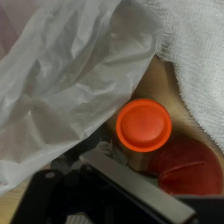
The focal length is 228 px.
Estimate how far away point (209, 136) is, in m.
0.269
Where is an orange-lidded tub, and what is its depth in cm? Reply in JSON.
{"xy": [143, 125], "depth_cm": 20.6}
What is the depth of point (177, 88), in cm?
25.4
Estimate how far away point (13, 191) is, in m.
0.303
